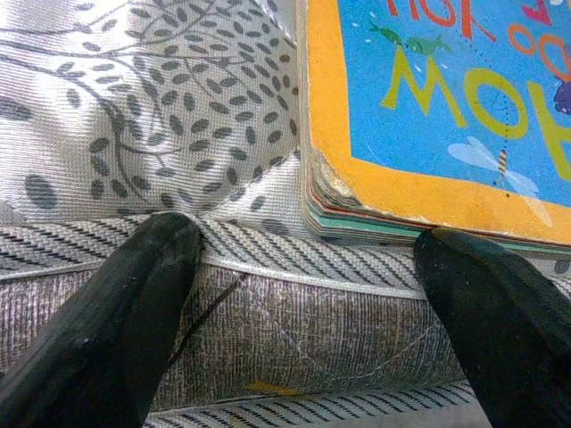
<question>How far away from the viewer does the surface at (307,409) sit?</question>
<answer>102 millimeters</answer>
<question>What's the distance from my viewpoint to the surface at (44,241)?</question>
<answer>82 millimeters</answer>
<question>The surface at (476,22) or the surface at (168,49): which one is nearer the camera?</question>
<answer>The surface at (168,49)</answer>
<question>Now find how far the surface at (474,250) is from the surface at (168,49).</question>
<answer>103 millimeters</answer>
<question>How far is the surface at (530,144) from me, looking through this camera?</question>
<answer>120 millimeters</answer>
